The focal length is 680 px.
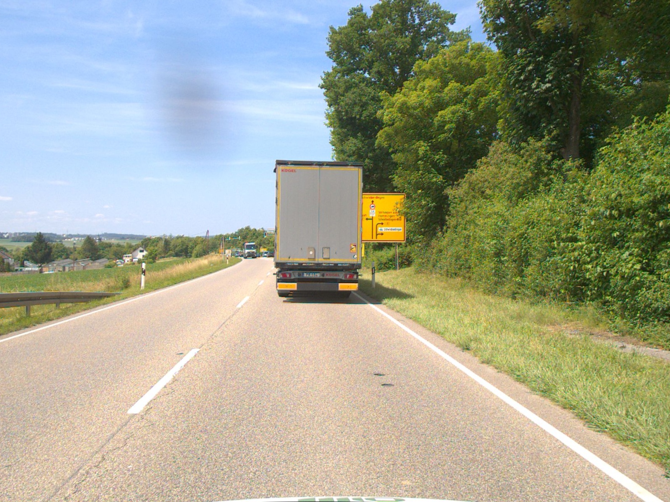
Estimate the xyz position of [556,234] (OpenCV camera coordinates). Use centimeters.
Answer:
(530, -38, 1634)

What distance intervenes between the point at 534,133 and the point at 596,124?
10.3 ft

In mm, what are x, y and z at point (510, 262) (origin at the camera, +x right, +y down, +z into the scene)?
(4985, 307, 19402)

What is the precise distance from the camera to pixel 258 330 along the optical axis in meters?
13.1

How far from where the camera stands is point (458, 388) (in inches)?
306

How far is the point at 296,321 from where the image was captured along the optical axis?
14.9m

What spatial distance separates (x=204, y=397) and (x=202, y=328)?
6664 mm

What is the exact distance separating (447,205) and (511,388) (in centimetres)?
2781

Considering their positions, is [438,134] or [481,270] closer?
[481,270]

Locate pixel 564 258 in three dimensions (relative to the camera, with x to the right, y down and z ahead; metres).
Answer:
(5.16, 0.16, 15.38)

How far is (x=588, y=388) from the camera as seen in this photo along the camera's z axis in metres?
7.21

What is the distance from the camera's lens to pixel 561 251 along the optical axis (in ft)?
52.5

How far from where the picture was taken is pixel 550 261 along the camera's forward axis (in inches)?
661

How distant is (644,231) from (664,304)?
1.40m

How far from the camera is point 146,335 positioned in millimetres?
12481

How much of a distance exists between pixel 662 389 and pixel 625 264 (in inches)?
205

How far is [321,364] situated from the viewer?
361 inches

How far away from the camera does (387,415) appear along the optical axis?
6.45 metres

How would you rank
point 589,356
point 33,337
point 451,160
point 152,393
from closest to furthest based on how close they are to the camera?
point 152,393 < point 589,356 < point 33,337 < point 451,160

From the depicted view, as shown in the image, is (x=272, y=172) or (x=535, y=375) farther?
(x=272, y=172)

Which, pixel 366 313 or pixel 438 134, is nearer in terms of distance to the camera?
pixel 366 313

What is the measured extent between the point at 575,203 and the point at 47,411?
12019 mm

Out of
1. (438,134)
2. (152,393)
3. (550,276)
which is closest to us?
(152,393)
